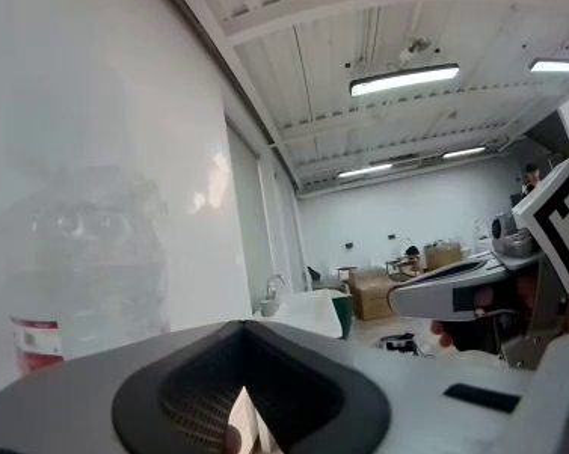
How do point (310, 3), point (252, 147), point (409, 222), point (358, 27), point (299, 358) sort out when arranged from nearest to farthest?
1. point (299, 358)
2. point (310, 3)
3. point (358, 27)
4. point (252, 147)
5. point (409, 222)

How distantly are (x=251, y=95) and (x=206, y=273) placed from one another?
1.783 metres

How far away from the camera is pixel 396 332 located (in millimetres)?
2701

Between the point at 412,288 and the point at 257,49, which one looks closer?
the point at 412,288

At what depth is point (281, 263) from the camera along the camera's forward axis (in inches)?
120.12

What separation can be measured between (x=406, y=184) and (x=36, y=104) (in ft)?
18.858

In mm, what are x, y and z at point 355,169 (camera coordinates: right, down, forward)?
(1440, -1128, 4507)

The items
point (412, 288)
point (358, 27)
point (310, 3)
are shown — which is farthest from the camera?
point (358, 27)

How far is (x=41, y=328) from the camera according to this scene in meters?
0.163

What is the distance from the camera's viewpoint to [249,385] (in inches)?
3.92

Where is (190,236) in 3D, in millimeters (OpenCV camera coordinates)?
(-374, 40, 864)

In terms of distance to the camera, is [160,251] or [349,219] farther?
[349,219]

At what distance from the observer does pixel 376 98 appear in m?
2.749

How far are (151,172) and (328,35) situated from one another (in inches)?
76.47

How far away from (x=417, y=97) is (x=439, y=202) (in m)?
2.871

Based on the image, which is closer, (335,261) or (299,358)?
(299,358)

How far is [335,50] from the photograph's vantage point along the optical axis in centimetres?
180.3

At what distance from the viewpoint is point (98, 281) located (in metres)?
0.223

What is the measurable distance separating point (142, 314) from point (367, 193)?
519.2 cm

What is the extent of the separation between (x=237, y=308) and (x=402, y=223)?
4.643 m

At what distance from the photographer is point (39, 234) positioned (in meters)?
0.180

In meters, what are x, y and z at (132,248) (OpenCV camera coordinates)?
(-0.219, 0.034, 0.284)

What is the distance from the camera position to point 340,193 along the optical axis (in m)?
5.011
